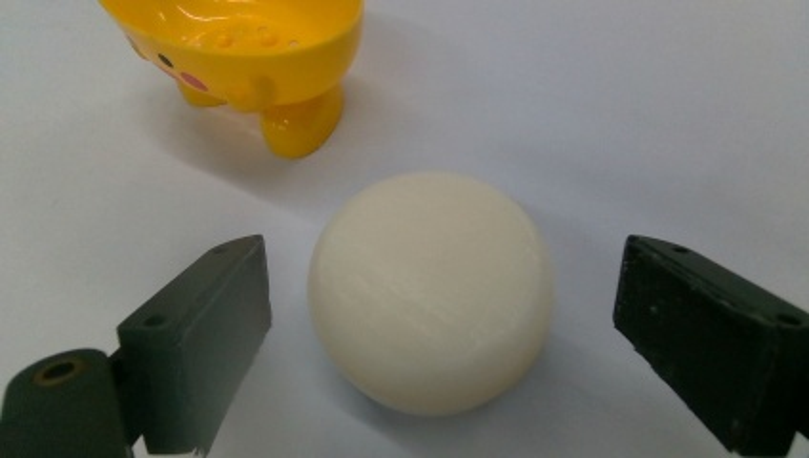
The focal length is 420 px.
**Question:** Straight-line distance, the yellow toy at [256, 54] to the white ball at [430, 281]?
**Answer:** 89 mm or so.

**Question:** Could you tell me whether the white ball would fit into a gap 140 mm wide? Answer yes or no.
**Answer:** Yes

